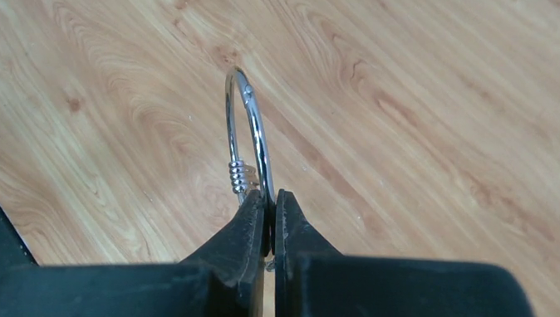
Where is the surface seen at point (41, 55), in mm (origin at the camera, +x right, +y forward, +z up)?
(-265, 384, 115)

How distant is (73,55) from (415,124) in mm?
372

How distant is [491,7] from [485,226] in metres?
0.242

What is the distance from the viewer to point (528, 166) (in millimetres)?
350

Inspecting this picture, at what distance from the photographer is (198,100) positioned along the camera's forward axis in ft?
1.211

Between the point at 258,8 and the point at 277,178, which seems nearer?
the point at 277,178

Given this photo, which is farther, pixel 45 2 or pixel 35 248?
pixel 45 2

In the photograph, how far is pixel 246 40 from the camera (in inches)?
15.23

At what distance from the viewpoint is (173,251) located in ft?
1.084

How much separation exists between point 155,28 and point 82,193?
0.194 meters

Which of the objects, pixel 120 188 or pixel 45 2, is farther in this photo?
pixel 45 2

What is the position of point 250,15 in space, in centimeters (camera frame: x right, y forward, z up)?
(-3.3, 39.5, 16.0)

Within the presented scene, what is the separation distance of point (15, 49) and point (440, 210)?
0.481 meters

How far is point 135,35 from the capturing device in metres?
0.389

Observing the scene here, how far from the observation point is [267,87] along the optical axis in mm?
372

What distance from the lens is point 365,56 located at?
1.251ft

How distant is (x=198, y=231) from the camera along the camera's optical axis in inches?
13.20

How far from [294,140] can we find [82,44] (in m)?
0.259

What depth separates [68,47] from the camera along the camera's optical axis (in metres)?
0.386

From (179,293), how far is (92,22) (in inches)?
17.56

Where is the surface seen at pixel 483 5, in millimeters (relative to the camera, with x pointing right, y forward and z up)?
(224, 397, 170)
